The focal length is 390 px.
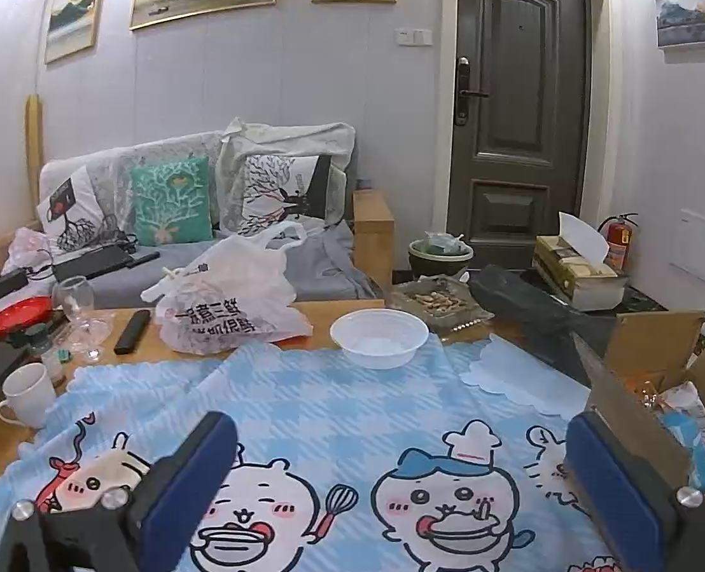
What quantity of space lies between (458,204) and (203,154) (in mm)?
1380

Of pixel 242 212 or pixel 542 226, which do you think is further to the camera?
pixel 542 226

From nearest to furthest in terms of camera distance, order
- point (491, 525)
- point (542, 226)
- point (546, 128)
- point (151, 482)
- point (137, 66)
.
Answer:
1. point (151, 482)
2. point (491, 525)
3. point (137, 66)
4. point (546, 128)
5. point (542, 226)

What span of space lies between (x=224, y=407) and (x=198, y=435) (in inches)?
15.77

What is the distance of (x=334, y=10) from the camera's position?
1.518m

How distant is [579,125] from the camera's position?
1920mm

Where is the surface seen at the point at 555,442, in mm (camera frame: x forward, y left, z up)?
(372, -227, -178)

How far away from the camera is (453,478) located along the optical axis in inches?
13.61

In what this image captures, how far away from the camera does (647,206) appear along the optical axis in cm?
161.9

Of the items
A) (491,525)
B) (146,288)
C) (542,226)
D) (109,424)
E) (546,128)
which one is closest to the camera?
(491,525)

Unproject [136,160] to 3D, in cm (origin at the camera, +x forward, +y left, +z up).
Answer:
(159.9, 105.3, 60.1)

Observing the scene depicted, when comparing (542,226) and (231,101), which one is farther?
(542,226)

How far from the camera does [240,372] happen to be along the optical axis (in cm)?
51.2

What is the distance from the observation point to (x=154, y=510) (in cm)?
6.6

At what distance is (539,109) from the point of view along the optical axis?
6.233 ft

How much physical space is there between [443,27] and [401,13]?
215mm

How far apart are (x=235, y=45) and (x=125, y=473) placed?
185.0cm

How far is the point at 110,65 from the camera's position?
153.6 cm

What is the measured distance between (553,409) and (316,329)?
0.394 metres

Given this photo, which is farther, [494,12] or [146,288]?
[494,12]

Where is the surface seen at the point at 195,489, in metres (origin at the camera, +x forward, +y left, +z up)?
(0.084, 0.042, -0.051)

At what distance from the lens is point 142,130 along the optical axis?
166.7cm

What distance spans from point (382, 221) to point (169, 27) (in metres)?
1.575
